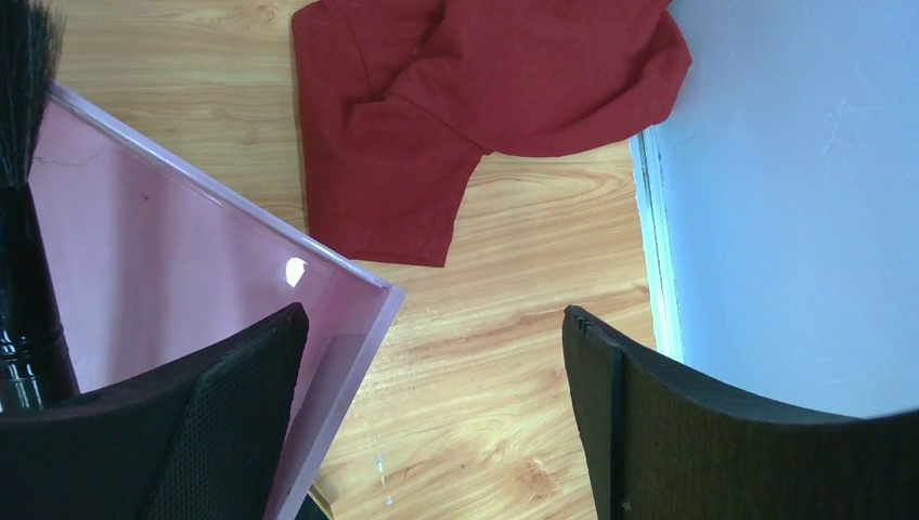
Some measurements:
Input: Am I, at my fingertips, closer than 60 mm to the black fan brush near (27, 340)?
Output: no
